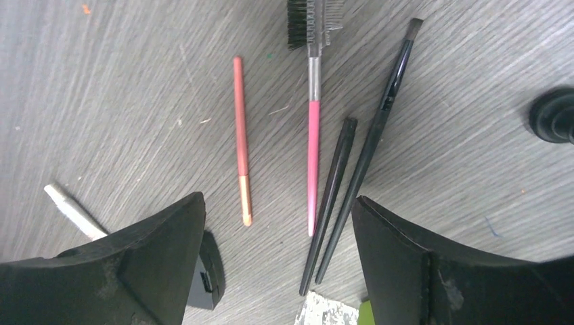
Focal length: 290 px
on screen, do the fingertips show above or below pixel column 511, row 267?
above
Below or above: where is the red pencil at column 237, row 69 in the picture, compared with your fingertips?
above
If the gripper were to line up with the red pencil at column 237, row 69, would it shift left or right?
left
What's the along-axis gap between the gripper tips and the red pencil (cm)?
5.2 cm
